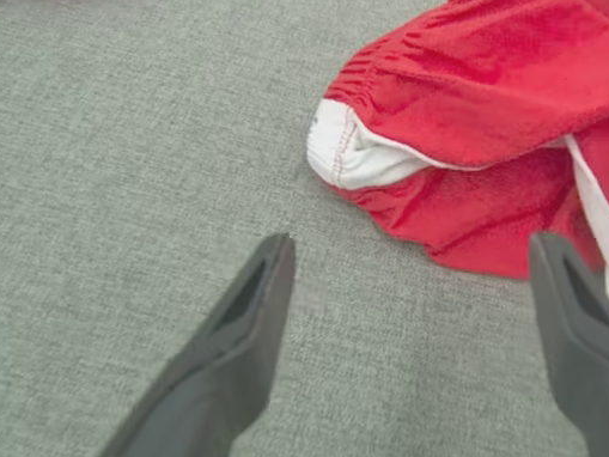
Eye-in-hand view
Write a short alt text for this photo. Gripper above red and white fabric on grey cloth
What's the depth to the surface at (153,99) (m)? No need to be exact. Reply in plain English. The range from the camera to the surface at (153,99) is 0.22 metres.
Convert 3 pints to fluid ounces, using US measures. 48 US fluid ounces
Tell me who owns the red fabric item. Can't tell from the photo
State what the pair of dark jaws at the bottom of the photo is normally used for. Gripping and picking things up
